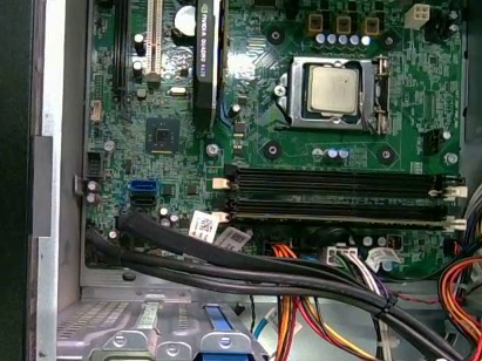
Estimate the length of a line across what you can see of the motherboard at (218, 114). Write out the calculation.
Actual size ≈ 24.6 cm
Opposite edges: (87, 114), (461, 116)
Apparent size = √((461 - 87)² + (116 - 114)²) = 374 px
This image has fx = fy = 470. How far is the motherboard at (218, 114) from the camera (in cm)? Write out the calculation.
Depth = focal length × actual size / apparent size = 470 × 24.6 / 374 = 30.9 cm
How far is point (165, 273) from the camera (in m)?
0.233
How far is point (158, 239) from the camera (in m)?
0.233
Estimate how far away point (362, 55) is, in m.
0.300
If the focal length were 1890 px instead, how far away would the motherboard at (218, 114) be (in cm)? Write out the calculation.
Depth = focal length × actual size / apparent size = 1890 × 24.6 / 374 = 124.3 cm
